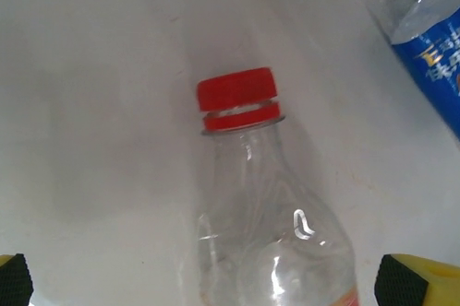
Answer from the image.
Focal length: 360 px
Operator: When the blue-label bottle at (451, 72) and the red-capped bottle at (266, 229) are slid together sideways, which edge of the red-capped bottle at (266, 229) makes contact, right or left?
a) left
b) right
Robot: b)
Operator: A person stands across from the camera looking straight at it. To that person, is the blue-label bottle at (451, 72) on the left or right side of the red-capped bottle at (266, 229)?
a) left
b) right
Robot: a)
